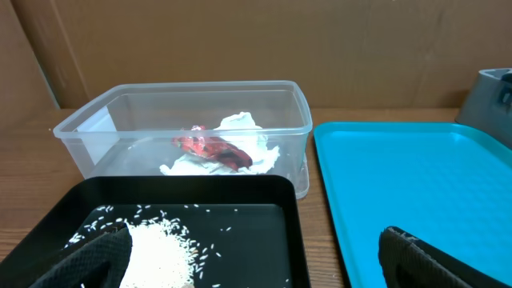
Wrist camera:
In the eye-in-hand camera, the up/down gap between the gripper's aim and the black tray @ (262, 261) is 15 centimeters down.
Depth-wise, along the approach, the black tray lies in front of the fingers by 12 centimeters.
